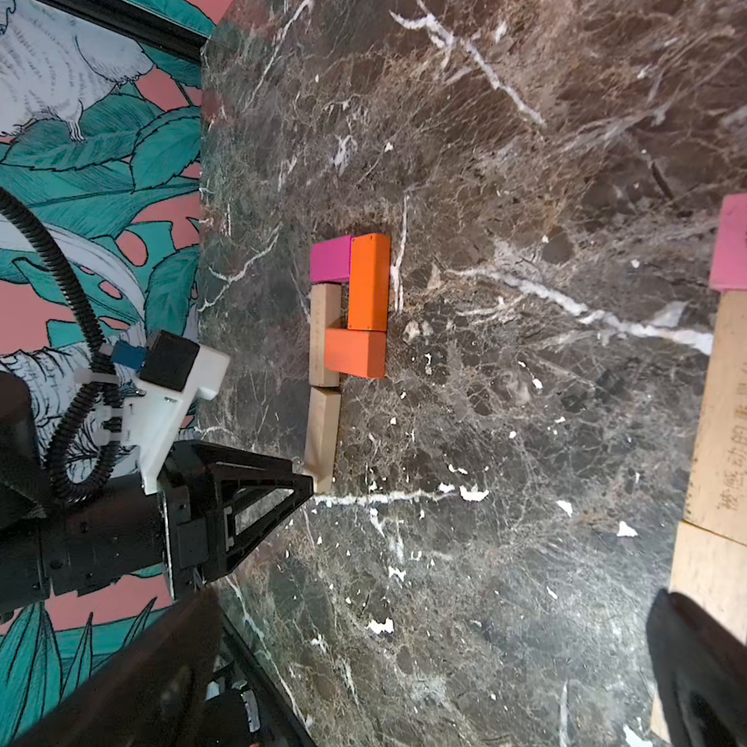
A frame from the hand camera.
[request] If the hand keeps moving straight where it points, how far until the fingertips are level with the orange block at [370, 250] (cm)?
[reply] 23.8 cm
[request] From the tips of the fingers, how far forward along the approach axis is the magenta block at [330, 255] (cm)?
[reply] 27.6 cm
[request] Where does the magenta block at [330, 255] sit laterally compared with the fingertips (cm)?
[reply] 7.8 cm to the left
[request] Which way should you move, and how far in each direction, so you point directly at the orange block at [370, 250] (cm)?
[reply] 4.2 cm to the left, 1.3 cm up
